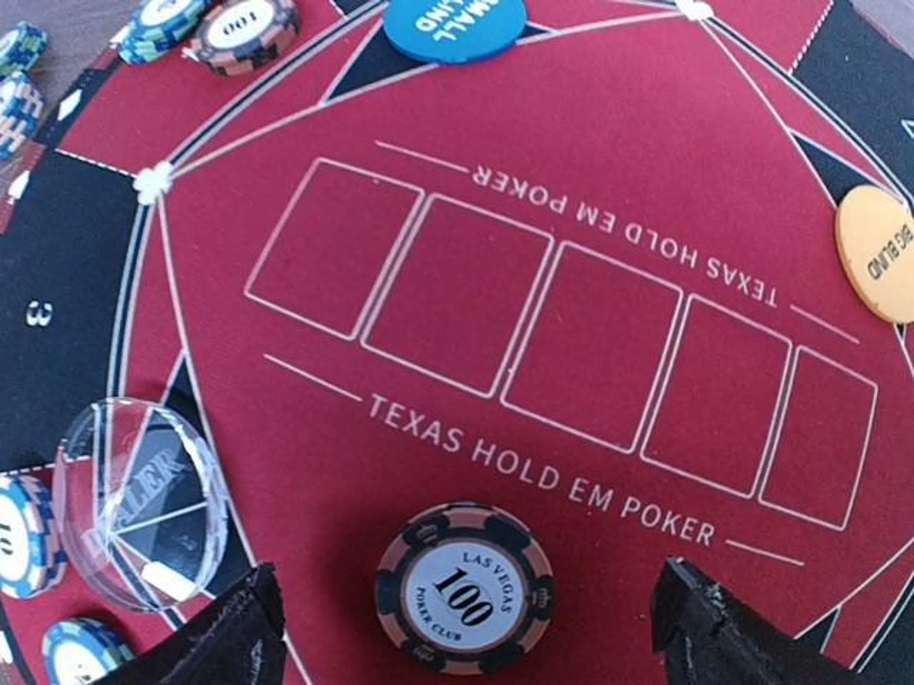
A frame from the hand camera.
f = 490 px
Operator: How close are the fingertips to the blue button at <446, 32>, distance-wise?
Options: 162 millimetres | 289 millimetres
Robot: 162 millimetres
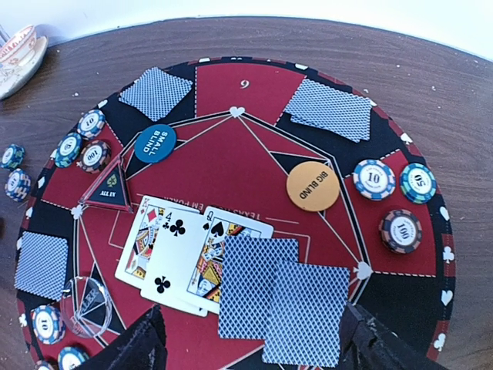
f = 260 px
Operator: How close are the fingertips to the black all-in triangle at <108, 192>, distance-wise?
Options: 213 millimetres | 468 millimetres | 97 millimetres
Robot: 213 millimetres
